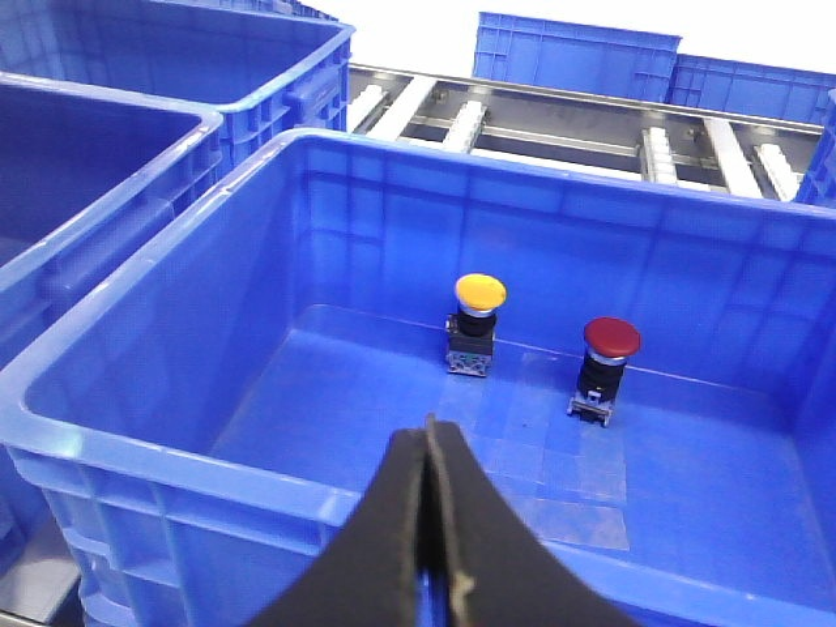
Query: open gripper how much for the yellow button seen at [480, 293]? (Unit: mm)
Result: 36
